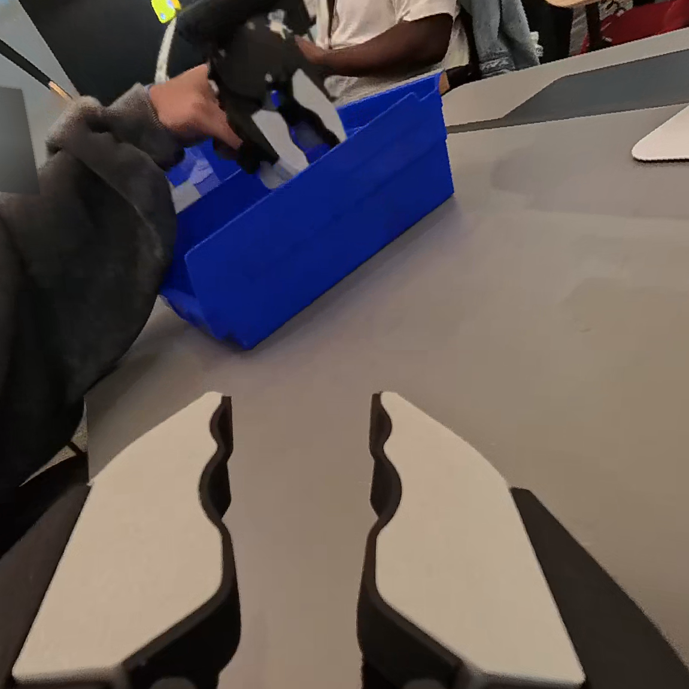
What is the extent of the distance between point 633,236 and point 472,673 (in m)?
0.34

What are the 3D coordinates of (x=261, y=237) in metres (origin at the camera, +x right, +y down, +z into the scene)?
(-0.072, -0.084, 0.418)

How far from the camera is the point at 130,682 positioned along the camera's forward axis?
0.05m

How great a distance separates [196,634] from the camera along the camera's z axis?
5.9cm

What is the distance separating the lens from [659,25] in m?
2.35

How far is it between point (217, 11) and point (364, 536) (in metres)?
0.41

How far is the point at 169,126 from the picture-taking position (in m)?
0.51

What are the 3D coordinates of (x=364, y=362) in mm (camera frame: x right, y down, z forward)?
(12, 16, 346)

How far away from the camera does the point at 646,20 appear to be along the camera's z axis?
7.915 feet

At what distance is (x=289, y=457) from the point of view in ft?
0.96

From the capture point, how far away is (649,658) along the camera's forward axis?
0.06 metres

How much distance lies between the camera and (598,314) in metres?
0.28

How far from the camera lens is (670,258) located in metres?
0.30

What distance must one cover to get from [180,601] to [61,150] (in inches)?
20.10

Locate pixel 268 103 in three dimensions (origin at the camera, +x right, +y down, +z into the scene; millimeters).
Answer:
(-72, -208, 472)
